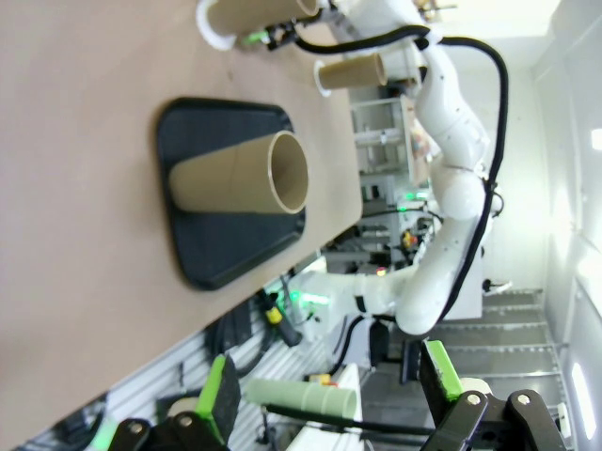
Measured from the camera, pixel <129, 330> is 0.3 metres away.
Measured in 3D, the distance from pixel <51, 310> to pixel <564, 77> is 4.5 metres.
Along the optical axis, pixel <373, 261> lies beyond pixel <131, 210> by 2.2 metres.
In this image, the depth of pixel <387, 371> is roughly 4.0 metres.
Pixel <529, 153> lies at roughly 4.0 metres from the camera.
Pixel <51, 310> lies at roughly 0.3 metres from the camera.
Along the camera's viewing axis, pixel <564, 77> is 2.8 metres out.
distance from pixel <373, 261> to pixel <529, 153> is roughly 3.3 metres
